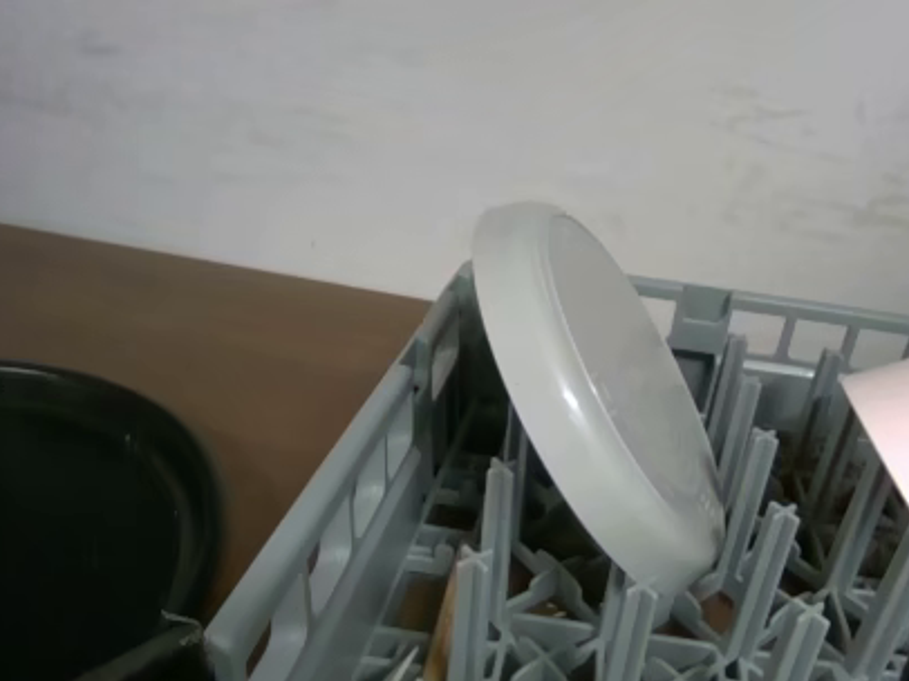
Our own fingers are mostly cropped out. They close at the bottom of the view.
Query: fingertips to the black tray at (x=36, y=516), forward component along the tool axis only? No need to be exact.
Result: 0.22 m
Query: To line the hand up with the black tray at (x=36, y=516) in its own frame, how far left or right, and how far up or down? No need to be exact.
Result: left 0.26 m, down 0.12 m
